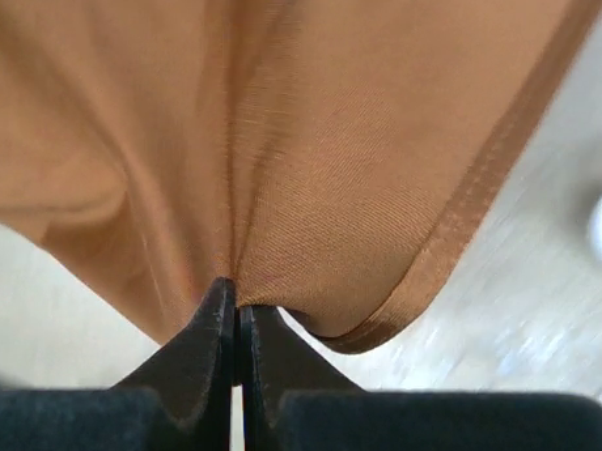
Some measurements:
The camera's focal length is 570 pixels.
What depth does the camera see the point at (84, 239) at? Roughly 10.4 in.
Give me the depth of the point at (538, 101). Looks like 9.3 in.
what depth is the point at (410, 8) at Close to 8.7 in.
